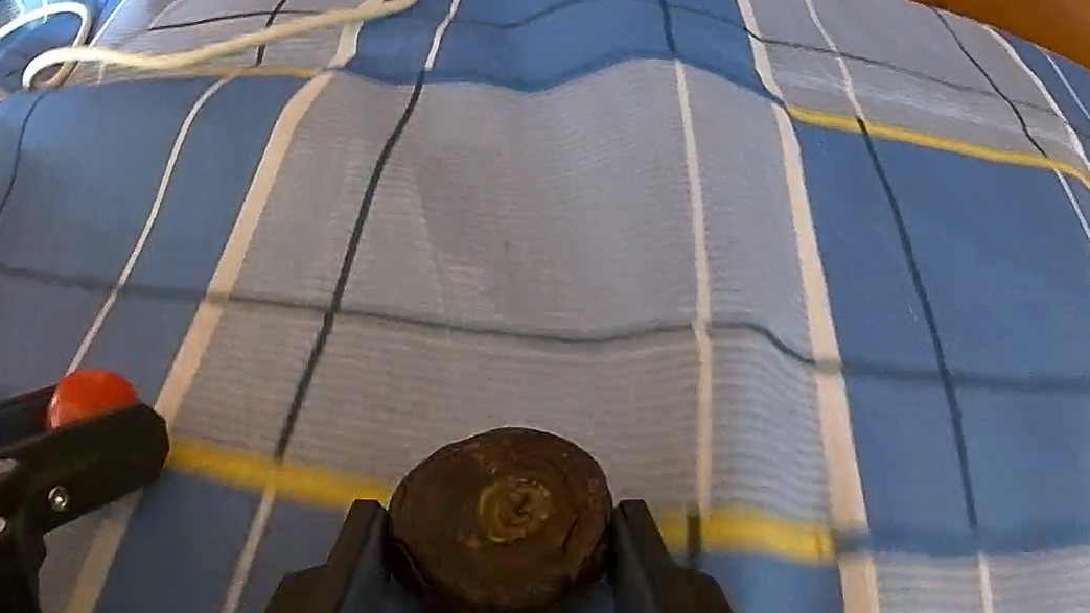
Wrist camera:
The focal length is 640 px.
I'm about to grab the dark brown round fruit at pixel [496, 523]. How wide is it (inches)?
Around 1.6in, I'd say.

Between the tomato at pixel [90, 392] and the dark brown round fruit at pixel [496, 523], how far is it (inches)?
It comes to 3.9in.

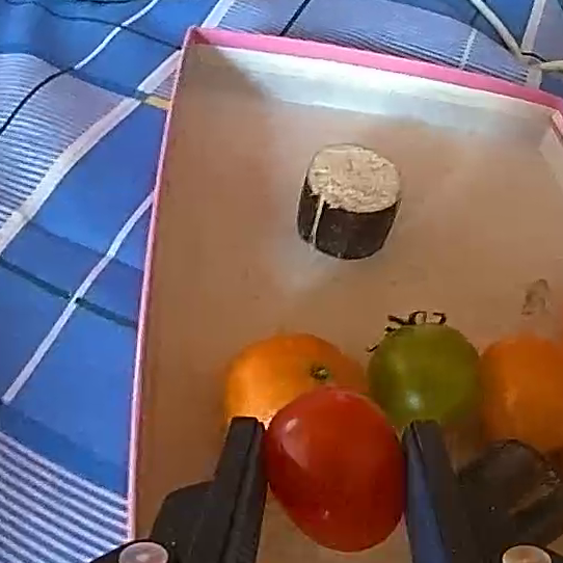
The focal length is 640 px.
I'm about to grab the red tomato. How wide is it (inches)?
Around 0.9in, I'd say.

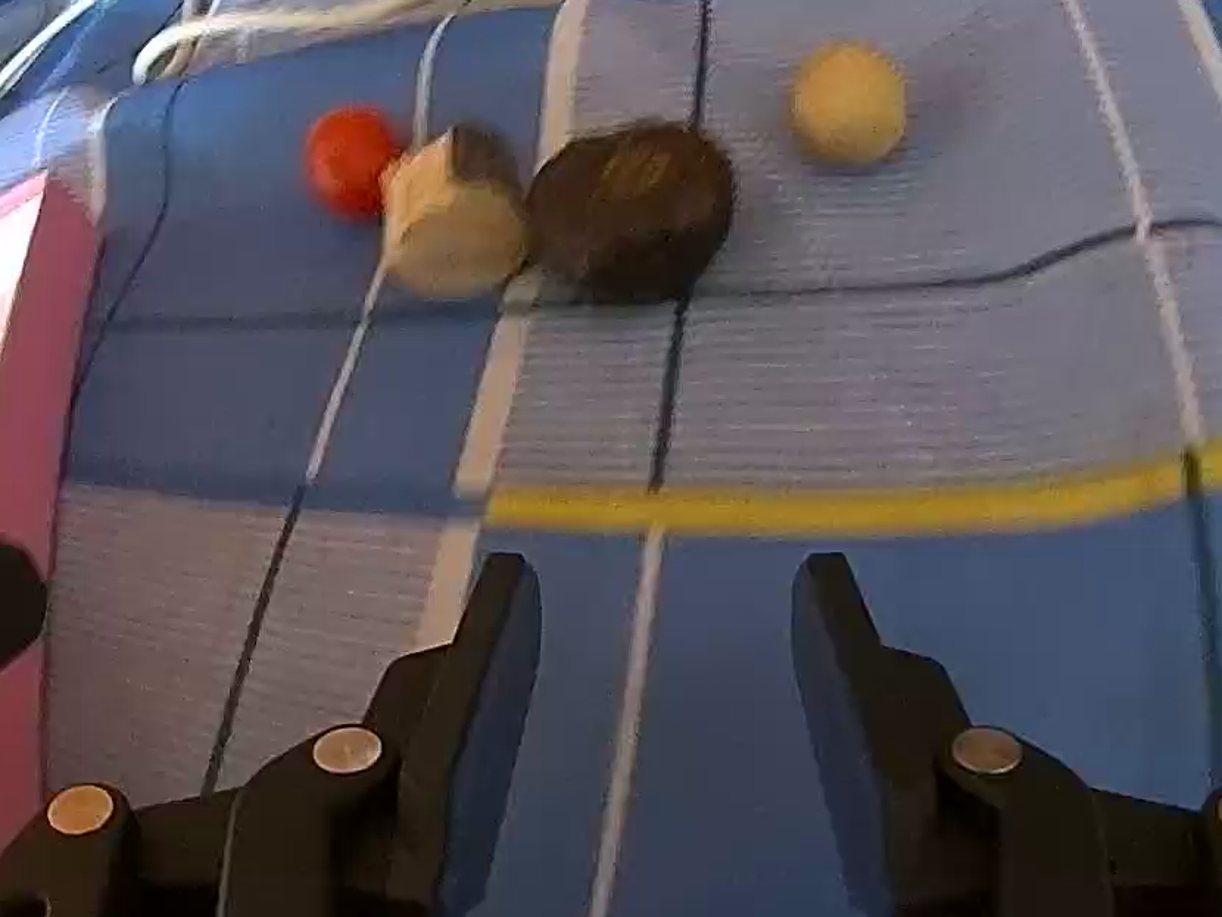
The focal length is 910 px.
I'm about to grab the small yellow fruit at pixel [850, 89]. How wide is it (inches)?
Around 1.0in, I'd say.

